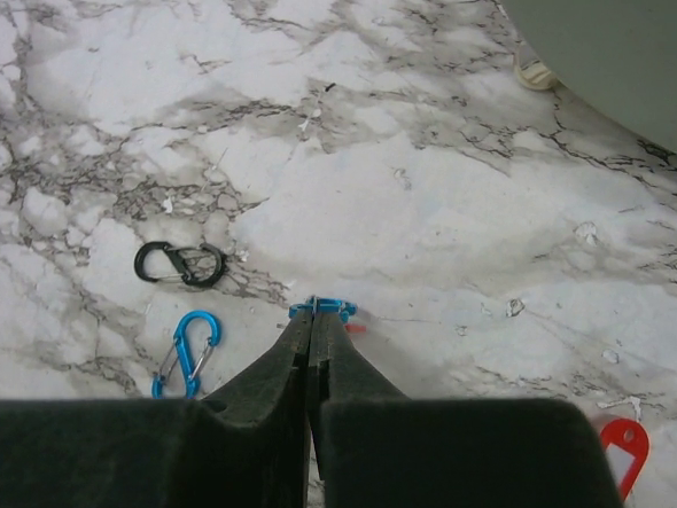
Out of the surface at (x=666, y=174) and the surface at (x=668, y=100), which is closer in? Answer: The surface at (x=668, y=100)
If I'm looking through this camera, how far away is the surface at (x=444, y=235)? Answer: 21.0 cm
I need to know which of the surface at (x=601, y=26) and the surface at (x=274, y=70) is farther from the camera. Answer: The surface at (x=274, y=70)
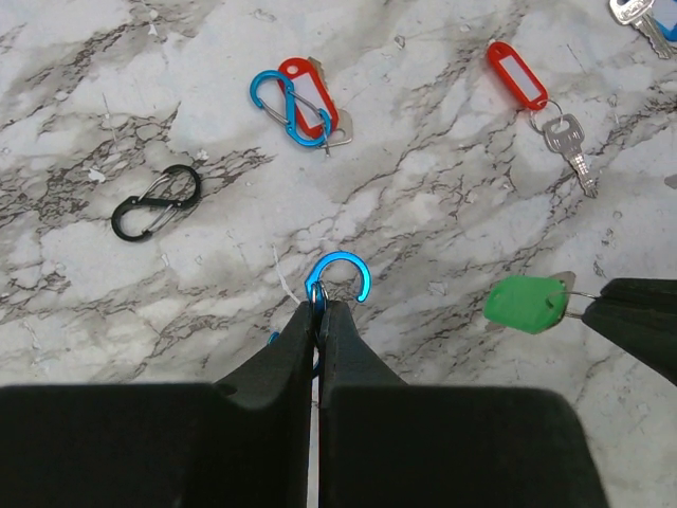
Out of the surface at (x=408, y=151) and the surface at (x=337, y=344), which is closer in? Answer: The surface at (x=337, y=344)
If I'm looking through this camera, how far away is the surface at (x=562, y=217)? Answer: 24.3 cm
